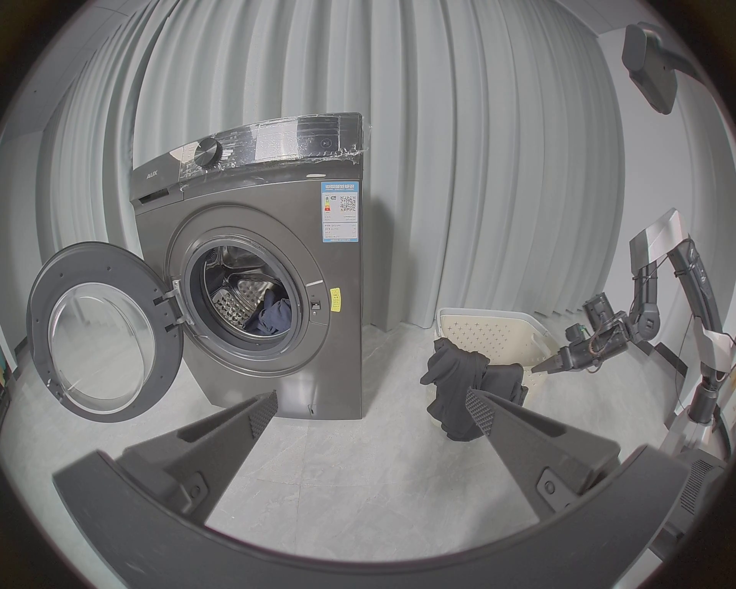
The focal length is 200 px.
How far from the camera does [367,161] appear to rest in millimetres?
793

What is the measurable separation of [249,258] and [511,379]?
91.0cm

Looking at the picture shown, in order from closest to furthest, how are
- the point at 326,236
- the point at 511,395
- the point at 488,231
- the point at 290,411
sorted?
the point at 326,236 < the point at 511,395 < the point at 290,411 < the point at 488,231

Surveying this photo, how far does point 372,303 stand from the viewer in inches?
43.31

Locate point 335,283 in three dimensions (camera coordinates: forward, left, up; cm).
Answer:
(39.9, 6.6, 2.0)

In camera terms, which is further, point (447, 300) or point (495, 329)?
point (447, 300)

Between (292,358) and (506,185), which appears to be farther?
(506,185)

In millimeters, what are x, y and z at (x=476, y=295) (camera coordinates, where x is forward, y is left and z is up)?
(1102, -648, -12)

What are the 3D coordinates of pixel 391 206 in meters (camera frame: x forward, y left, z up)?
(0.838, -0.104, 0.385)

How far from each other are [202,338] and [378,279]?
79.1 cm

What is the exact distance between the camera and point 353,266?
38.5cm

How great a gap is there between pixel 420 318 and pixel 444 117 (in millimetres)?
1034

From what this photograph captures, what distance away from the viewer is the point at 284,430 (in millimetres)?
565

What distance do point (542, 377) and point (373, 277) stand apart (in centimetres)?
83.4

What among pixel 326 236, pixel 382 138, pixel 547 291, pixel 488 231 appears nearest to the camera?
pixel 326 236

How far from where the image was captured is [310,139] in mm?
278

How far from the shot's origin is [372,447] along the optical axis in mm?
534

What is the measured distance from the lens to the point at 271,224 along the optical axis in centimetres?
34.7

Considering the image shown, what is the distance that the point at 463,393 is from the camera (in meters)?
0.411

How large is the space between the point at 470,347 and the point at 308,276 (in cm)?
64.2

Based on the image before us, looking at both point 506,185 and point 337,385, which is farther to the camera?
point 506,185

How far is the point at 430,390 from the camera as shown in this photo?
0.658m

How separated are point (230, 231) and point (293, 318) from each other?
0.764ft
